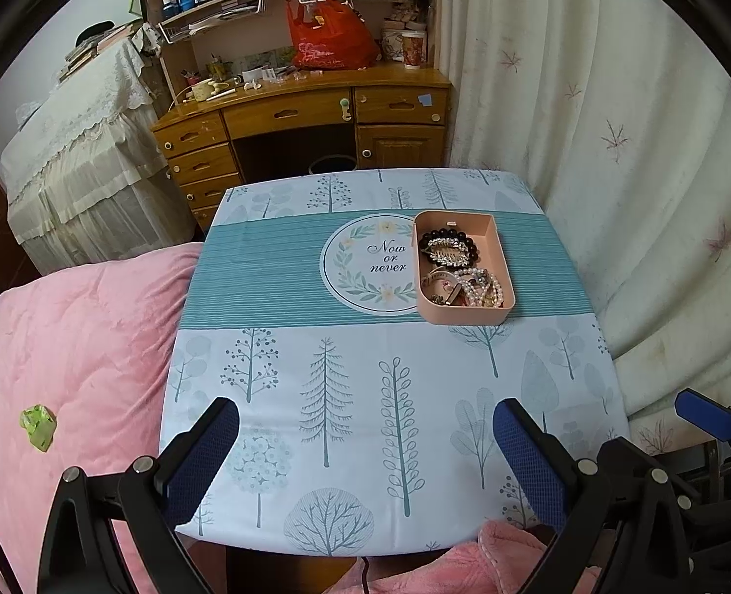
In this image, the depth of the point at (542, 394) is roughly 32.8cm.
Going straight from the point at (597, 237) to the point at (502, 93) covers 46.3cm.
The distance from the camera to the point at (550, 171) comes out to 53.2cm.
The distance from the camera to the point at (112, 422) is 42.9cm.
